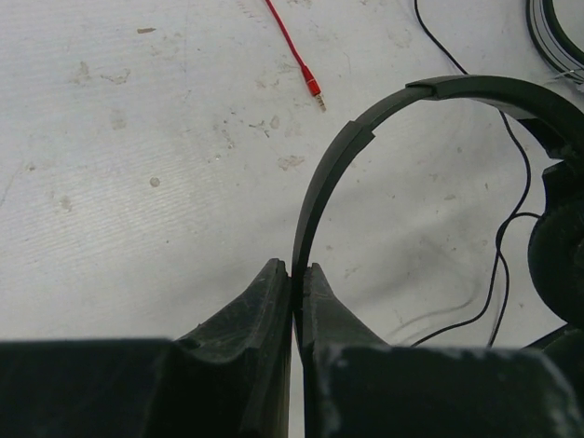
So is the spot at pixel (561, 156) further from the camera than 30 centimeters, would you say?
no

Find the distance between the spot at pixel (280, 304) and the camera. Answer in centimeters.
roughly 10.4 centimeters

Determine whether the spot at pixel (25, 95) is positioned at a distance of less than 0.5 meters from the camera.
yes

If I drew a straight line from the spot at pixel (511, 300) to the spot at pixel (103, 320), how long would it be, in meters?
roughly 0.344 meters

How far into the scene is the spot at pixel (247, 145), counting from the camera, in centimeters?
roughly 30.9 centimeters

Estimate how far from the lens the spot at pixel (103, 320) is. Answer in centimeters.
roughly 27.7 centimeters

